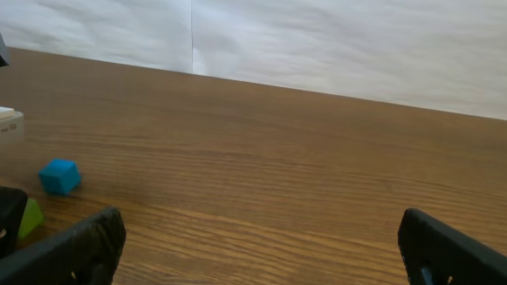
Operator: What's the left-right separation from the fingertips to the blue cube located at 60,175? In centimetres, please.
Robot: 22.3 cm to the left.
Operator: How far off is the blue cube located at 60,175 from whoever took this picture? In centimetres, please.
Robot: 31.1 cm or so.
